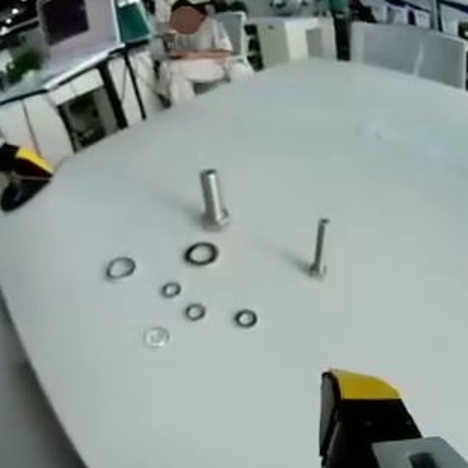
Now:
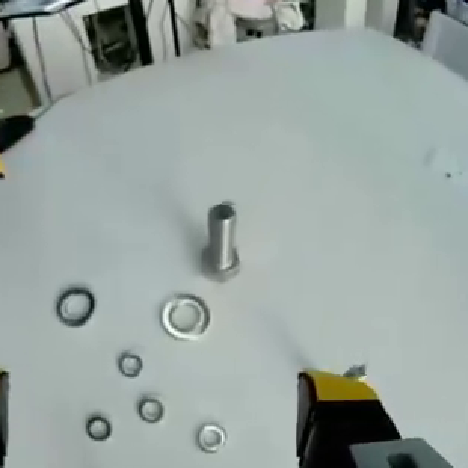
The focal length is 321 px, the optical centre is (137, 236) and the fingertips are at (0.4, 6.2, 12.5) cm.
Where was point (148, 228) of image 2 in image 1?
[161, 214]
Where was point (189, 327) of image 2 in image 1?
[207, 260]
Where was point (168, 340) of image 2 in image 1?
[194, 270]
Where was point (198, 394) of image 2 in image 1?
[226, 295]
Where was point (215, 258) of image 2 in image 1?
[212, 215]
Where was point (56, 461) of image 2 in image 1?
[124, 372]
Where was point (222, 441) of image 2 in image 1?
[254, 321]
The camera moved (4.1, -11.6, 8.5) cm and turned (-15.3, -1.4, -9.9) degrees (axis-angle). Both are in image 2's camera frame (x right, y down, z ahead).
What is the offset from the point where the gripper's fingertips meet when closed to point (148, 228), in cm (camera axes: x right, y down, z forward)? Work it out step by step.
In image 1: (161, 214)
Lens distortion: small
With the camera's turn undone = (161, 214) rotated by (15.3, 1.4, 9.9) degrees = (182, 130)
Shift in y = 130 − 228 = -98 px
Pixels from centre = 130 − 236 = -106 px
Depth = (focal length × move down − pixels from centre × move ahead) / shift = (321 × (-11.6) − (-106) × 8.5) / (-98) = (-3723.6 − (-901)) / (-98) = -2822.6 / (-98) = 28.8 cm
Right of the camera = (x − centre x) × depth / focal length = (148 − 137) × 28.8 / 321 = 1.0 cm
Down from the camera = (y − centre y) × depth / focal length = (228 − 236) × 28.8 / 321 = -0.7 cm
From the fingertips = (right, down, depth) − fingertips = (1.0, -0.7, 28.8) − (0.4, 6.2, 12.5) = (0.6, -6.9, 16.3) cm
Between the fingers? no
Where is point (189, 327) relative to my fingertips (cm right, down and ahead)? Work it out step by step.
In image 1: (207, 260)
Lens distortion: small
With the camera's turn undone = (207, 260) rotated by (15.3, 1.4, 9.9) degrees = (218, 187)
Shift in y = 187 − 327 = -140 px
Pixels from centre = 187 − 236 = -49 px
Depth = (focal length × move down − pixels from centre × move ahead) / shift = (321 × (-11.6) − (-49) × 8.5) / (-140) = (-3723.6 − (-416.5)) / (-140) = -3307.1 / (-140) = 23.6 cm
Right of the camera ≈ 4.0 cm
Down from the camera ≈ 7.0 cm
From the fingertips = (right, down, depth) − fingertips = (4.0, 7.0, 23.6) − (0.4, 6.2, 12.5) = (3.6, 0.8, 11.1) cm
Between the fingers? no
